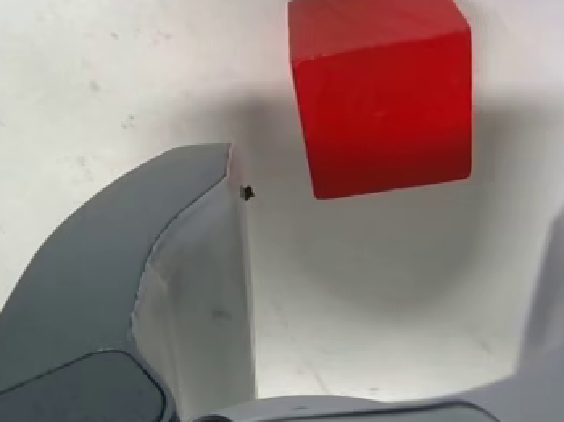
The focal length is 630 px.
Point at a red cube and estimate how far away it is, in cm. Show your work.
Position in the image: (382, 81)
Edge pixels: (297, 99), (471, 73)
Apparent span = √((471 − 297)² + (99 − 73)²) = 176 px
Actual span ≈ 3.8 cm
Distance = focal length × actual span / apparent span = 630 × 3.8 / 176 = 13.6 cm
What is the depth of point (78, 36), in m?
0.181
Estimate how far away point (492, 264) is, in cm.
22.7
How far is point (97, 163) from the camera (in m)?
0.208
